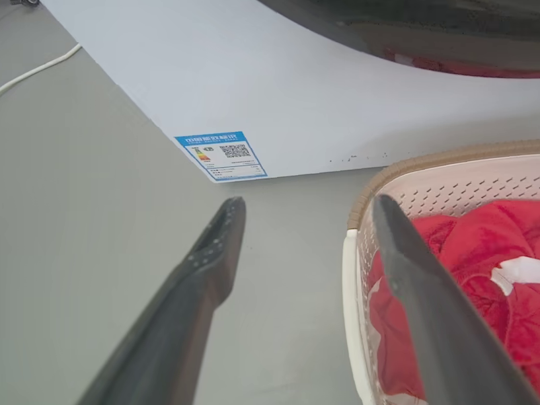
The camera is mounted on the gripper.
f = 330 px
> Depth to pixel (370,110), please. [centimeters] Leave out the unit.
29.8
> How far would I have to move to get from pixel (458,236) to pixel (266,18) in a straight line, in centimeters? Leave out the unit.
27.2
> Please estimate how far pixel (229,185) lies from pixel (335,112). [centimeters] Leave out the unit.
22.5
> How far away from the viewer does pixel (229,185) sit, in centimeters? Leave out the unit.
48.4
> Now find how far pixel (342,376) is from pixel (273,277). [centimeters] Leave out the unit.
13.6
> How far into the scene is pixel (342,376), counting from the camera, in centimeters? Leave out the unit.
34.7
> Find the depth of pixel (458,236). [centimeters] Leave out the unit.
31.2
